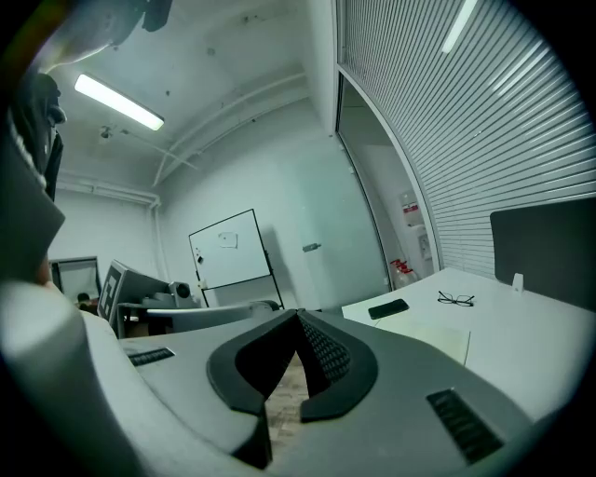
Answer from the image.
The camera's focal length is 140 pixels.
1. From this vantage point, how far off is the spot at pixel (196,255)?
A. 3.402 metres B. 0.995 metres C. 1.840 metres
C
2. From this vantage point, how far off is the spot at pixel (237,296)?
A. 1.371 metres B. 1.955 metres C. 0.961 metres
B
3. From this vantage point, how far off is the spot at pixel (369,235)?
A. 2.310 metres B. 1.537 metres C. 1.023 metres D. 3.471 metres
B
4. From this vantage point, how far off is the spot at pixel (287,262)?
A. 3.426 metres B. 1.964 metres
B
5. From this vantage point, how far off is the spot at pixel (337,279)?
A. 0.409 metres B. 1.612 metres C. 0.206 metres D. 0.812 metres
B
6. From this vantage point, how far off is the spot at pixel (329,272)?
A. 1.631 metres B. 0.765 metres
A
